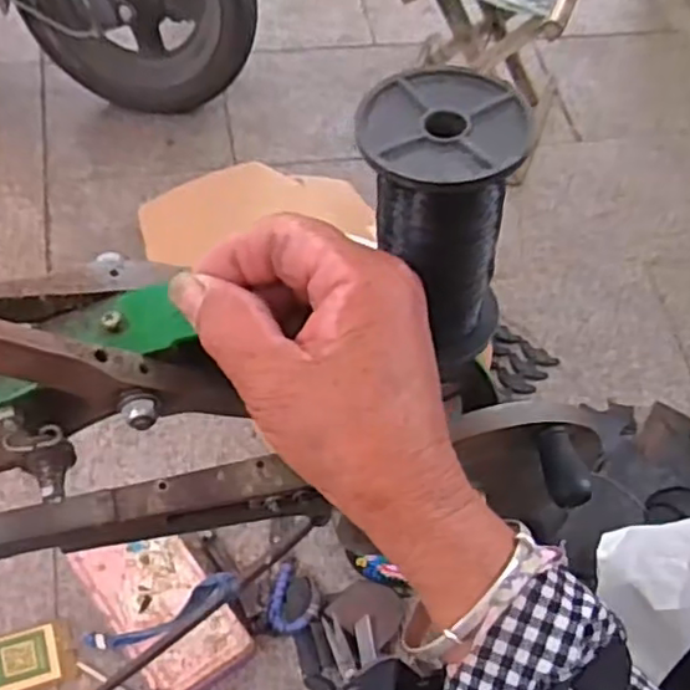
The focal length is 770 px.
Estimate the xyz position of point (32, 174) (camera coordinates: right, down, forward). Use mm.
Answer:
(-448, -219, 1222)

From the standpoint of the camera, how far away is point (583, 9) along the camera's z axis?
1500 millimetres

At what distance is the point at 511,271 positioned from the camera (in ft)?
3.764

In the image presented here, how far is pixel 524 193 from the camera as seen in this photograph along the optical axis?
1.256 m

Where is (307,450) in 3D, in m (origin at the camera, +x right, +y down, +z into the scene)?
(-0.012, 0.037, 0.244)

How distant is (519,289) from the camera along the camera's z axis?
1119 mm

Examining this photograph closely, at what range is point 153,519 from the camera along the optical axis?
435 mm

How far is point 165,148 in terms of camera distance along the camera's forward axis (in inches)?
49.79

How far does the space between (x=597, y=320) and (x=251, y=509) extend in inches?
29.21

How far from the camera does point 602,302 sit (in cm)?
108.1

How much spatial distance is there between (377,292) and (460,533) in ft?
0.269

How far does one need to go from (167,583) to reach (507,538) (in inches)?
25.25

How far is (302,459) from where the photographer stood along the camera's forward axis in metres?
0.247

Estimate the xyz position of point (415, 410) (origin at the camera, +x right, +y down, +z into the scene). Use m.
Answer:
(0.023, 0.024, 0.247)

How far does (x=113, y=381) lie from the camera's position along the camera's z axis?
302 mm

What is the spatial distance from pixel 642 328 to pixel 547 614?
2.884 ft
